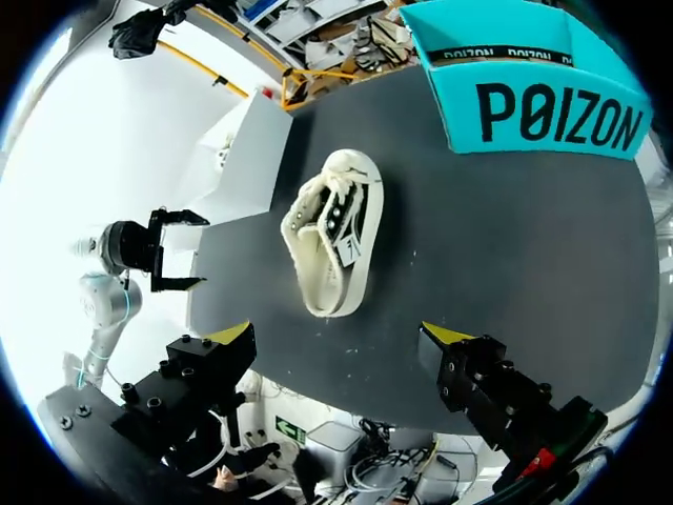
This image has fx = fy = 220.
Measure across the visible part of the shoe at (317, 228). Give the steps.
True span: about 13.1 cm
Edge pixels: (282, 221), (374, 241)
Apparent span = sqrt((374 - 282)^2 + (241 - 221)^2) = 94 px
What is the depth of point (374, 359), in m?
0.279
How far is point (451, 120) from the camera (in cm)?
21.6
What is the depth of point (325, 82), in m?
1.677
